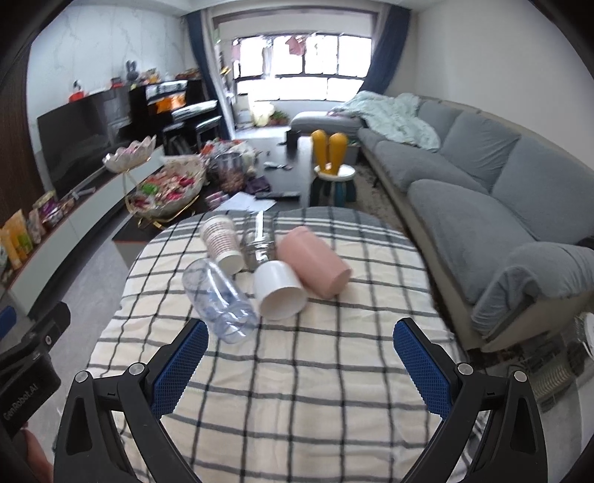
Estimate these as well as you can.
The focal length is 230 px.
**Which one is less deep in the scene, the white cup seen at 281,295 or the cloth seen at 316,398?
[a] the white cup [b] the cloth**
b

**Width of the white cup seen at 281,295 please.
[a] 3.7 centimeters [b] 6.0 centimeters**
b

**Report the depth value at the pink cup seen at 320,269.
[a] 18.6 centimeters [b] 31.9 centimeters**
b

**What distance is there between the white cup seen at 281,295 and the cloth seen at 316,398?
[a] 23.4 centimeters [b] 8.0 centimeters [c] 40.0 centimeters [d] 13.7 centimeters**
d

